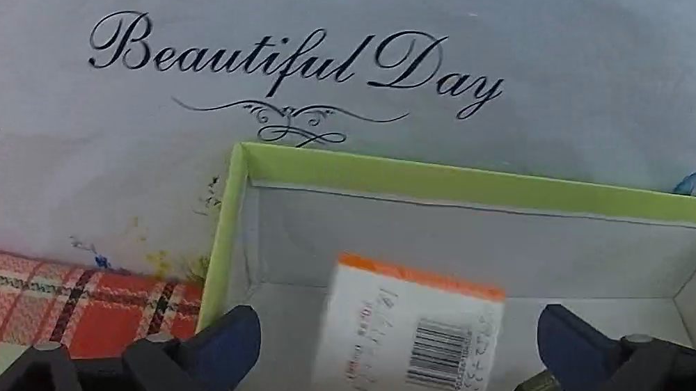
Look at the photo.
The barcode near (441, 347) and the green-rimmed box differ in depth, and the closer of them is the barcode.
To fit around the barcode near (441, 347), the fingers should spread 1.6 centimeters.
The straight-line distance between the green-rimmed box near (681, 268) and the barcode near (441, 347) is 21.6 centimeters.
